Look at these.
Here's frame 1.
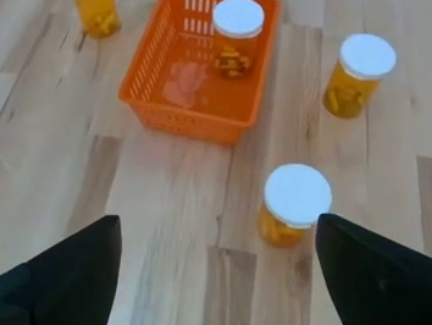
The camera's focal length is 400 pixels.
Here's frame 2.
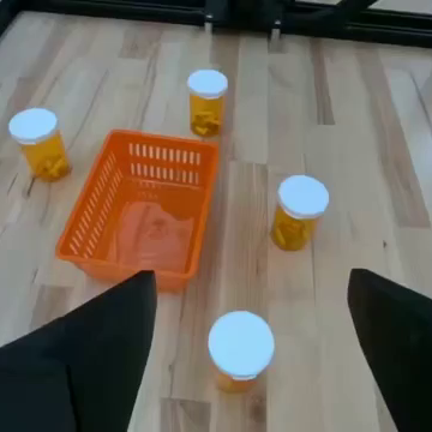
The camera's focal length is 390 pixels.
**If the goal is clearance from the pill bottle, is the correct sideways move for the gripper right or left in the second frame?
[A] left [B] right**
[A]

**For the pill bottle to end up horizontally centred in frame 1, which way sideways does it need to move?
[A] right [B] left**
[B]

